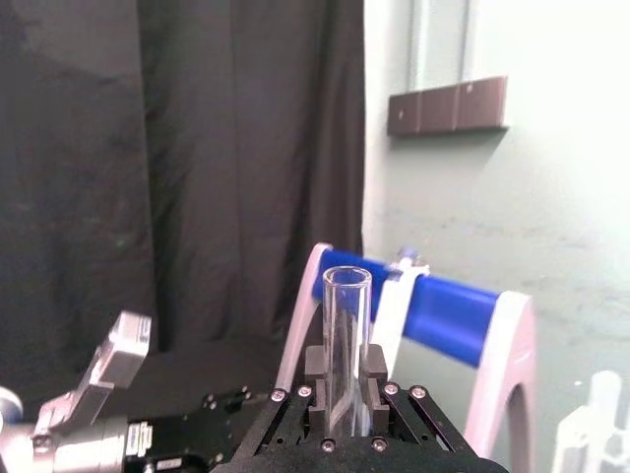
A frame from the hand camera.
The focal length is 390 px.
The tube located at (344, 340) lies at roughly 0.138 m from the camera.
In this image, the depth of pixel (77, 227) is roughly 0.655 m.
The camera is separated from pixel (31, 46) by 0.575 m.
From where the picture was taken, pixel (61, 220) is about 0.640 m away.
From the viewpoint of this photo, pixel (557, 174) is 0.643 m away.
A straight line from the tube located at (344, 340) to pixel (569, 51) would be 0.704 m long.
